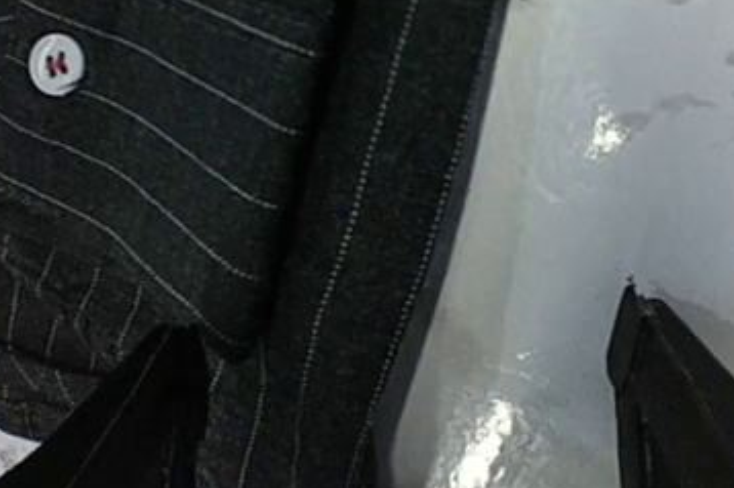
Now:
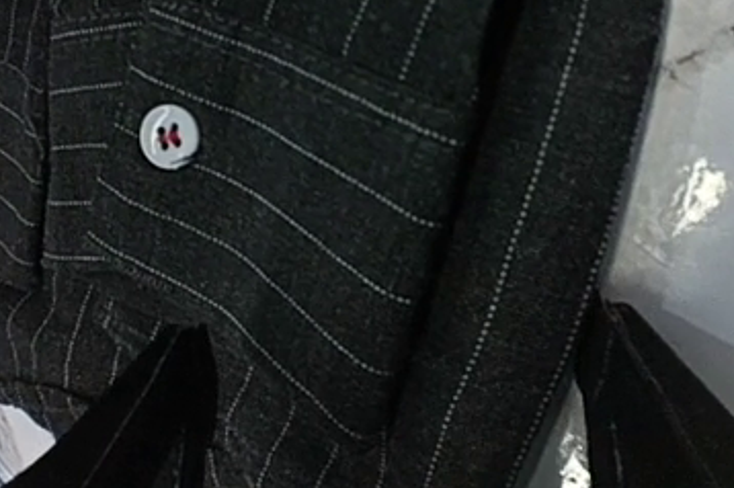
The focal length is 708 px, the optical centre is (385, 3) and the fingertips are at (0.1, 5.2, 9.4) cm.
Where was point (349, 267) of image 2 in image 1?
[220, 177]
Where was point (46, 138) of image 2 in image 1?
out of view
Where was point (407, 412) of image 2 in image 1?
[280, 320]
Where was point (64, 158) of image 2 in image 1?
out of view
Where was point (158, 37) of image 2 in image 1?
out of view
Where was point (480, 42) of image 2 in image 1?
out of view
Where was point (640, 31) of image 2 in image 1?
out of view
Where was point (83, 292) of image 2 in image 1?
out of view
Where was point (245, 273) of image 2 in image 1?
[127, 193]
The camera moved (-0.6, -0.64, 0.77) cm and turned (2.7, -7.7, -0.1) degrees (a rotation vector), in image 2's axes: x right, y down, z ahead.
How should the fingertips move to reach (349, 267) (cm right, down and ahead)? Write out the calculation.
In image 1: (220, 177)
Lens distortion: too large to triangulate
Estimated depth ≈ 9.6 cm
Right of the camera = (x - centre x) · depth / focal length = (349 - 385) · 9.6 / 708 = -0.5 cm
Down from the camera = (y - centre y) · depth / focal length = (267 - 3) · 9.6 / 708 = 3.6 cm
Offset = (right, down, depth) - fingertips = (-0.5, 3.6, 9.6) - (0.1, 5.2, 9.4) = (-0.6, -1.6, 0.2) cm
If I closed now, would that point be between the fingertips? maybe
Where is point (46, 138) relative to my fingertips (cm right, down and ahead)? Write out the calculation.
In image 1: out of view, so can't triangulate
Estimated depth ≈ 14.5 cm
Right of the camera ≈ -7.6 cm
Down from the camera ≈ 3.0 cm
Offset = (right, down, depth) - fingertips = (-7.6, 3.0, 14.5) - (0.1, 5.2, 9.4) = (-7.7, -2.2, 5.1) cm
If I closed now, would that point be between the fingertips? no
